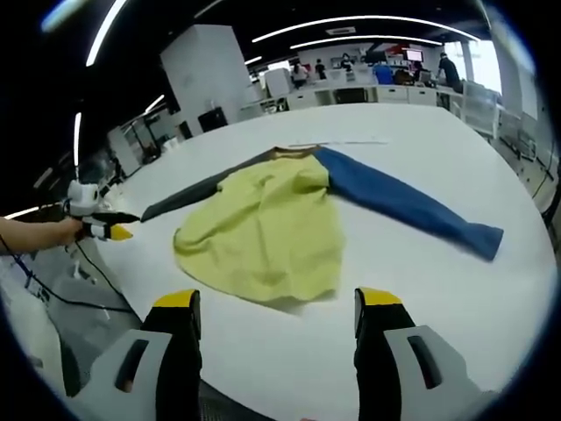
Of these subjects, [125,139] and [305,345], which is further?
[125,139]

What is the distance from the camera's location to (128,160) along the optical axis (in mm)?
4336

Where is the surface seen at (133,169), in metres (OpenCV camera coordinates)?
(-4.583, -1.321, 4.535)

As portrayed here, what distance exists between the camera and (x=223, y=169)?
1.800 feet

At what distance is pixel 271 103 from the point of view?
2538 mm

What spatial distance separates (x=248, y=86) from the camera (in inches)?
88.32

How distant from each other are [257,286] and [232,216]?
0.483 feet

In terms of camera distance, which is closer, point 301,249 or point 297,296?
point 297,296

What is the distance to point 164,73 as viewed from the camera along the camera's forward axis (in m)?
2.274

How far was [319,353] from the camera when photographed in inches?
5.34

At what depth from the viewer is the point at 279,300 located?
196 millimetres

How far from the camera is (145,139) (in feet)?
13.981

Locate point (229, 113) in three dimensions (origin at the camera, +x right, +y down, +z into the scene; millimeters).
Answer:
(-795, -1620, 2718)

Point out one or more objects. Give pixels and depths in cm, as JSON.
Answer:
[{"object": "garment", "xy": [267, 232], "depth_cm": 26.3}, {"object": "tabletop", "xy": [421, 289], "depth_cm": 14.3}]

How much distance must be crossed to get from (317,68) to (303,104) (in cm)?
408.6

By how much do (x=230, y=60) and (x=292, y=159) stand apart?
3354mm

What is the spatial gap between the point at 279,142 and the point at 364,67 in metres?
2.074

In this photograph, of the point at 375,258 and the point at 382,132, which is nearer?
the point at 375,258
